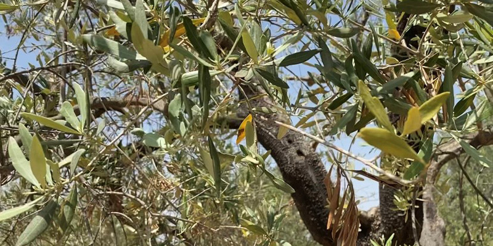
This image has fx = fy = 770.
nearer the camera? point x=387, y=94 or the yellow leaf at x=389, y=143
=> The yellow leaf at x=389, y=143.
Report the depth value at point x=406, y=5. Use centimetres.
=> 87.1 centimetres.
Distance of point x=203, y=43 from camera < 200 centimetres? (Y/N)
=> Y.
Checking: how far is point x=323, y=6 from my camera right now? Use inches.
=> 36.8 inches.
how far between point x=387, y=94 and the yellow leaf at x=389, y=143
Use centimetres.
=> 22.4 centimetres.
